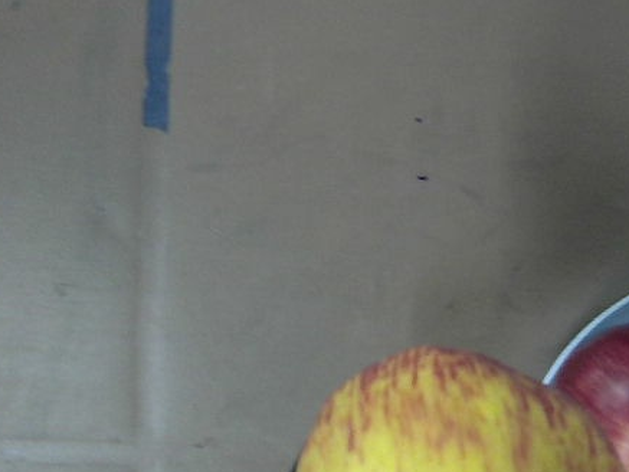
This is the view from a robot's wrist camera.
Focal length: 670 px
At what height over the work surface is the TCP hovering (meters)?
Roughly 0.119 m.
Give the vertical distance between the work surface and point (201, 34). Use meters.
Roughly 0.000 m.
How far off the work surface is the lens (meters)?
Roughly 0.274 m.
